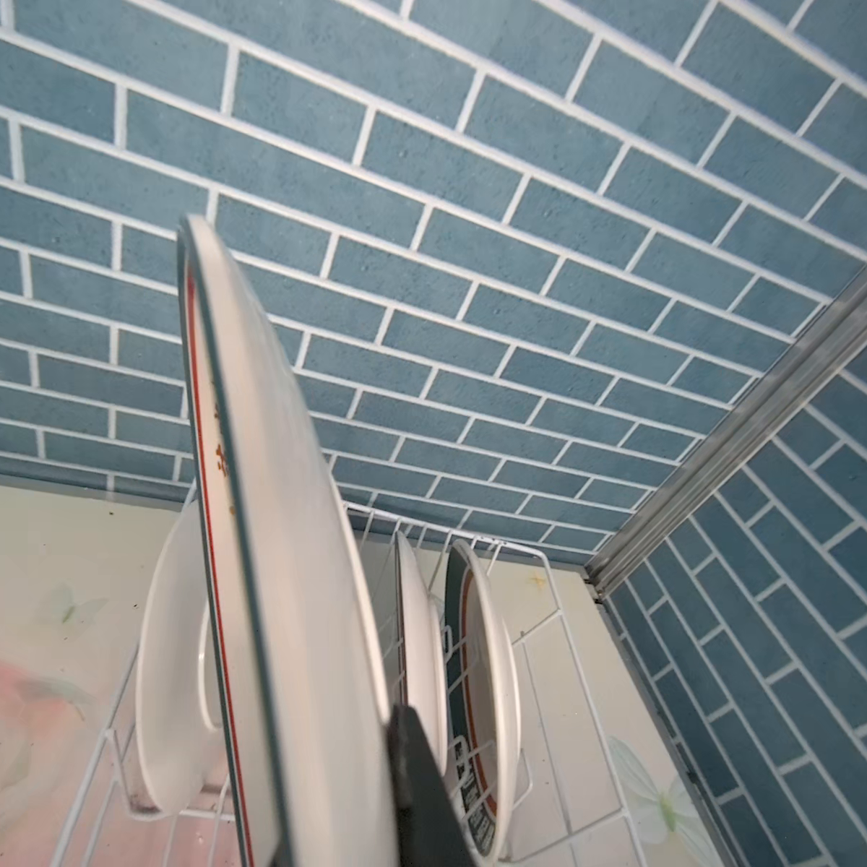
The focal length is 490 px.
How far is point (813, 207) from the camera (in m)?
0.415
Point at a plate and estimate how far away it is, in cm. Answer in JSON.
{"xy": [175, 666], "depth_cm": 26.8}
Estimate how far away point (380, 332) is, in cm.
44.3
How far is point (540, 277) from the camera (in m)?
0.426
